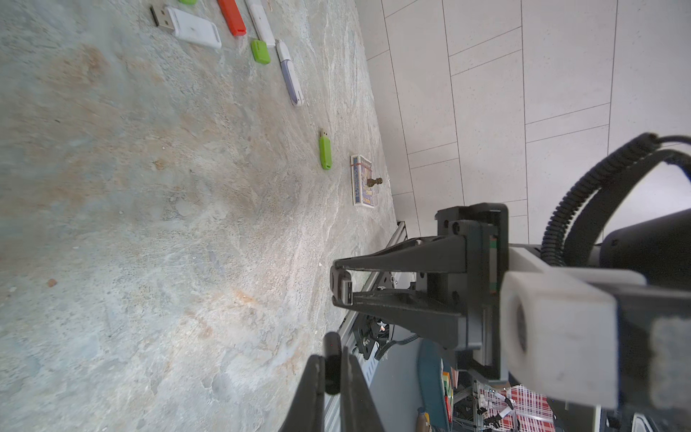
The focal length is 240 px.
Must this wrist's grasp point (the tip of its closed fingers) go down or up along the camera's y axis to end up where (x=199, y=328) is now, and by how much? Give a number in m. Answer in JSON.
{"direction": "down", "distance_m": 0.022}

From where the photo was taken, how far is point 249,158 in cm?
23.7

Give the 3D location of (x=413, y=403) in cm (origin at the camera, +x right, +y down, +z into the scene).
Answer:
(20.5, 43.1, 62.9)

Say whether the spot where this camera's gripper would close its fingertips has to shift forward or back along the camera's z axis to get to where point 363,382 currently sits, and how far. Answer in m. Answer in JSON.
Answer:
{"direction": "back", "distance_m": 0.020}

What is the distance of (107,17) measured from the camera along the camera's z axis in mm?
148

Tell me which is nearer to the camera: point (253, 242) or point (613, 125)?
point (253, 242)

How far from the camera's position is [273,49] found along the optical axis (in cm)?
28.0

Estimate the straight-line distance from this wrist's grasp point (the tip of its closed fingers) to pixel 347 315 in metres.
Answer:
0.300

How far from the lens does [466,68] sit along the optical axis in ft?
1.761

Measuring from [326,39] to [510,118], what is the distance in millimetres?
436

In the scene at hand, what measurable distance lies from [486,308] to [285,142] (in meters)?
0.249

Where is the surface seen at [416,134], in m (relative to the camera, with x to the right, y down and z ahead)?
(0.209, -0.223, 0.626)

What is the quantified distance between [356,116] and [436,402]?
28.26 inches

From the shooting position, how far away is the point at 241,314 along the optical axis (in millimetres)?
215

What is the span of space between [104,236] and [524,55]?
71.2 cm

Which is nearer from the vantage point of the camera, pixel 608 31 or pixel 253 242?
pixel 253 242

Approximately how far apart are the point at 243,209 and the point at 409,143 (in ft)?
1.757

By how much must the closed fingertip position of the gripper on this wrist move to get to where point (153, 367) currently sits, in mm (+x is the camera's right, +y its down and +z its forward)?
(-117, 34, 60)

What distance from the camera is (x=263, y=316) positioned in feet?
0.778

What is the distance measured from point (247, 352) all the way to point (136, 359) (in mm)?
87

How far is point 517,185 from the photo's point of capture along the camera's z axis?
58.1 cm

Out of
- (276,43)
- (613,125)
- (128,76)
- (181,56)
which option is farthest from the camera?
(613,125)

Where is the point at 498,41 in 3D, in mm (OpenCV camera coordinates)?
(338, -360, 501)

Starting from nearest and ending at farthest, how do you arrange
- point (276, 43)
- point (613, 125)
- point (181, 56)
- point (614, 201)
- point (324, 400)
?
point (324, 400) → point (614, 201) → point (181, 56) → point (276, 43) → point (613, 125)

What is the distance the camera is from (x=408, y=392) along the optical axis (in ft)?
1.965

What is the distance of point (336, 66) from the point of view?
1.372 feet
